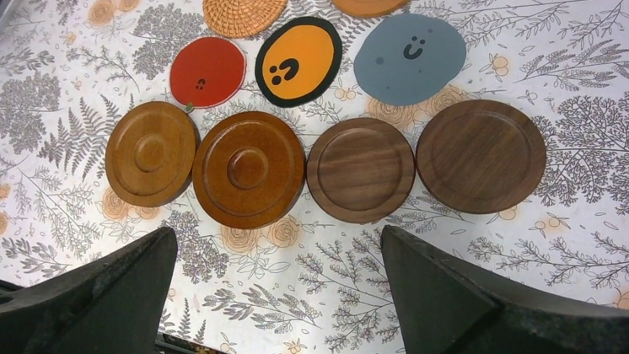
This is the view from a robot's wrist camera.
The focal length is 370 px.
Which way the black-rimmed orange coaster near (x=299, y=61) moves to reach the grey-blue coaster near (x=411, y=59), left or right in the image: right.
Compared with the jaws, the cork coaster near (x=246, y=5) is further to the left in the image.
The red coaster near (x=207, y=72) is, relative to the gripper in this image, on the left.
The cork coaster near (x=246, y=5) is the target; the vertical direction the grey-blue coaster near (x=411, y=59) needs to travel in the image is up.
